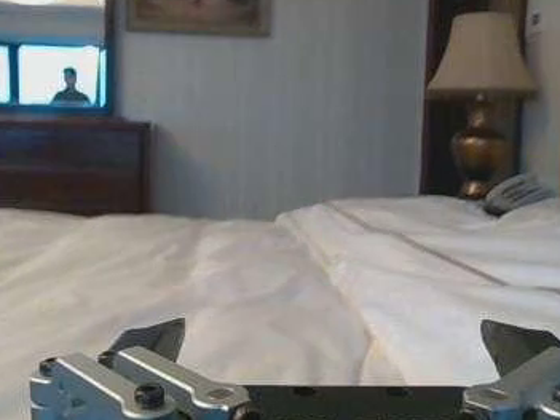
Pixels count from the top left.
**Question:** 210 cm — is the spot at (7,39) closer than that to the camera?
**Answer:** no

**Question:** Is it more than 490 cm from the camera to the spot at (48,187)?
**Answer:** no

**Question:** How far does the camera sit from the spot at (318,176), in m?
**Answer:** 3.657 m

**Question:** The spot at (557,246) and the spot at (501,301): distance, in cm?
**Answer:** 19.8 cm

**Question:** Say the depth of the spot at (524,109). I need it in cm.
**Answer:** 250.2 cm

